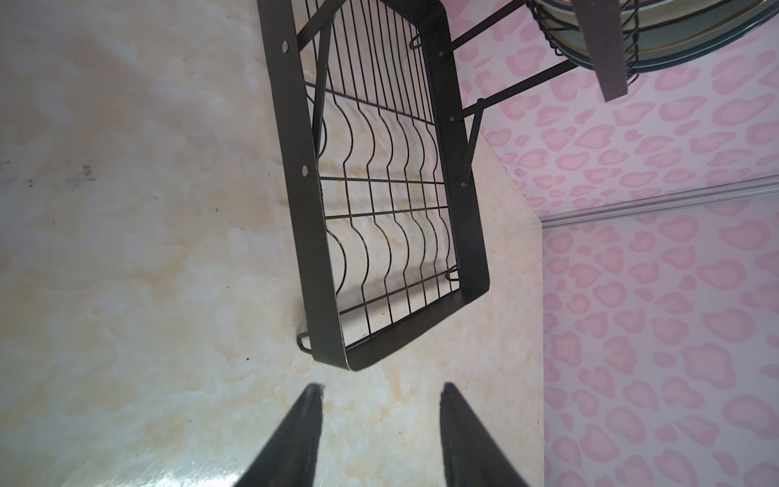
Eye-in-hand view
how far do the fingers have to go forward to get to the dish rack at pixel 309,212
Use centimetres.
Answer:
~14.2 centimetres.
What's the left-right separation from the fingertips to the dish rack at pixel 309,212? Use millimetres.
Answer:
Left 57 millimetres.
